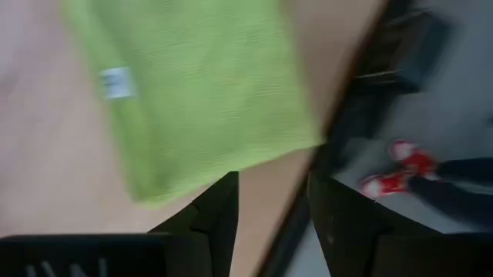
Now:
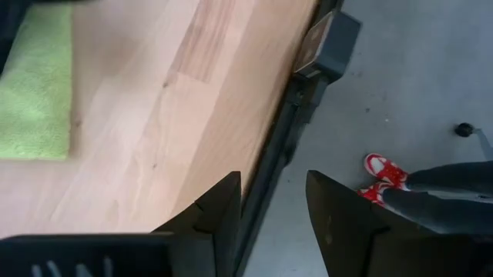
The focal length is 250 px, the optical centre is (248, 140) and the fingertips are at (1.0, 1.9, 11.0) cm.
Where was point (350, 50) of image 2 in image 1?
[433, 58]
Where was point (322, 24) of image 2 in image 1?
[406, 25]
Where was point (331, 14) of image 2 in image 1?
[424, 15]
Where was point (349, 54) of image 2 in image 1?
[430, 62]
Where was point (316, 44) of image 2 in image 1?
[397, 50]
